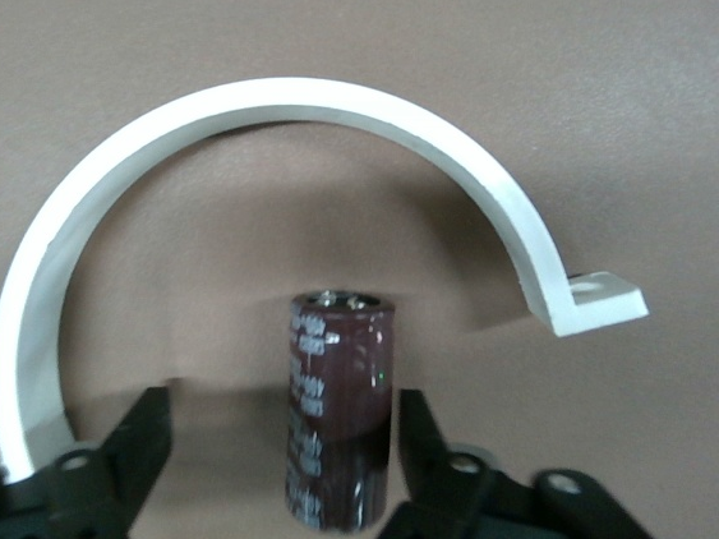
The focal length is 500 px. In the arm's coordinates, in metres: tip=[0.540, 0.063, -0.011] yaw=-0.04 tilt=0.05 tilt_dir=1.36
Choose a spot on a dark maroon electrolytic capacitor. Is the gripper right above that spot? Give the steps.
Dark maroon electrolytic capacitor: pixel (340, 406)
Spot straight below the gripper: (283, 425)
Error right in the image ≈ 0.017 m
Error up in the image ≈ 0.020 m
Image right, in the arm's axes = (cos(yaw), sin(yaw)) = (cos(-0.04), sin(-0.04)) = (0.999, -0.040)
Image up, in the arm's axes = (-sin(yaw), cos(yaw)) = (0.040, 0.999)
Move = error right × image right + error up × image up = 0.017 × (0.999, -0.040) + 0.020 × (0.040, 0.999) = (0.018, 0.019) m
Goal = tip + move = (0.540, 0.063) + (0.018, 0.019) = (0.558, 0.082) m
Distance to move = √(0.018² + 0.019²) = 0.026 m
Lined up (within 0.02 m)? 0.026 ≥ 0.02, so no
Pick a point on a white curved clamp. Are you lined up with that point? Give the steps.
White curved clamp: pixel (284, 106)
Spot straight below the gripper: (283, 425)
Error right in the image ≈ 0.004 m
Error up in the image ≈ 0.097 m
Image right, in the arm's axes = (cos(yaw), sin(yaw)) = (cos(-0.04), sin(-0.04)) = (0.999, -0.040)
Image up, in the arm's axes = (-sin(yaw), cos(yaw)) = (0.040, 0.999)
Move = error right × image right + error up × image up = 0.004 × (0.999, -0.040) + 0.097 × (0.040, 0.999) = (0.008, 0.097) m
Goal = tip + move = (0.540, 0.063) + (0.008, 0.097) = (0.548, 0.160) m
Distance to move = √(0.008² + 0.097²) = 0.097 m
Lined up (within 0.02 m)? 0.097 ≥ 0.02, so no
